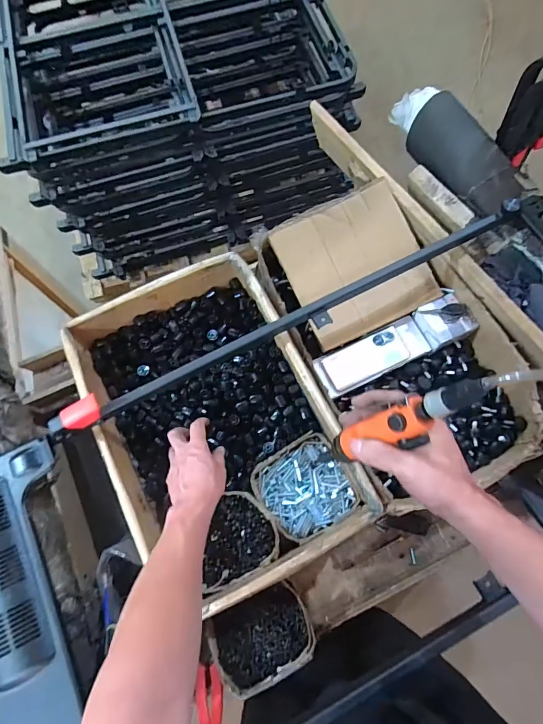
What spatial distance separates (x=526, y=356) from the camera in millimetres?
694

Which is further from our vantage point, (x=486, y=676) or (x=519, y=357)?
(x=486, y=676)

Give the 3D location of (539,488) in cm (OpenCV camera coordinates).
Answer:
(50.9, 24.1, 74.5)

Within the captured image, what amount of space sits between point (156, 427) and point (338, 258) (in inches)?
18.85

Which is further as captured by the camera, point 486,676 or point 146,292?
point 486,676

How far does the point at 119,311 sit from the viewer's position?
0.722 metres

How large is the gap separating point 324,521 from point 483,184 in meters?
0.699

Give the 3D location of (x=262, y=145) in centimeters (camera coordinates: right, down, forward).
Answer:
(-3.0, -70.2, 127.2)

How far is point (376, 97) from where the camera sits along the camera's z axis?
202.3 cm

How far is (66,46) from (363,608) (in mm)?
1817

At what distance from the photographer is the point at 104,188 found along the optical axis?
1.269m

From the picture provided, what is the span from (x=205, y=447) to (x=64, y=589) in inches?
11.33

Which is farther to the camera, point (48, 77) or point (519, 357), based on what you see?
point (48, 77)

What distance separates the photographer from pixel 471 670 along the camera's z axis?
1158 millimetres

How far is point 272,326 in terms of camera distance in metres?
0.646

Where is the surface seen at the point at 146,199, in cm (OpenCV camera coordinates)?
(-43.0, -56.1, 135.0)

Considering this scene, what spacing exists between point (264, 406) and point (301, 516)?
0.676 feet

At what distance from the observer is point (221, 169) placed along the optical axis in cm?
130.6

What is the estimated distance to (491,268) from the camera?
2.433 feet

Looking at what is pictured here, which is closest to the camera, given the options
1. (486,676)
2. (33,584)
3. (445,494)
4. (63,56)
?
(445,494)

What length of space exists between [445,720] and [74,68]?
1.929 meters

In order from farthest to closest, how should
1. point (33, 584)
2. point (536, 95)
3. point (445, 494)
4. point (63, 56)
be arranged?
point (63, 56)
point (536, 95)
point (33, 584)
point (445, 494)

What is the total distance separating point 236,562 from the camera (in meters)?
0.665
